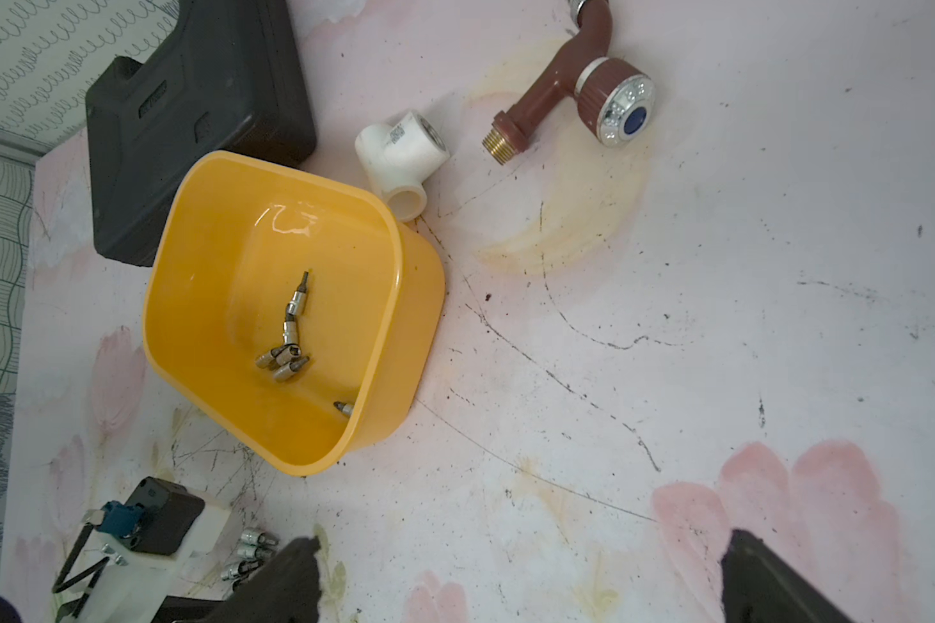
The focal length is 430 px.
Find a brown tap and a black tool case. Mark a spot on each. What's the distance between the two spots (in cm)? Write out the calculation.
Brown tap: at (608, 87), depth ~ 22.8 cm
Black tool case: at (216, 92), depth ~ 33.6 cm
Offset in the image plane ~ 28.7 cm
Depth offset = 33.6 - 22.8 = 10.8 cm
Straight-line distance = sqrt(offset in the image plane**2 + depth offset**2) = sqrt(28.7**2 + 10.8**2) = 30.7 cm
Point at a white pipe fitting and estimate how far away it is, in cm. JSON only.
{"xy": [400, 153], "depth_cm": 28.7}
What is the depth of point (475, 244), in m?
0.295
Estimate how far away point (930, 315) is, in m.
0.191
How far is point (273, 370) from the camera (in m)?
0.355
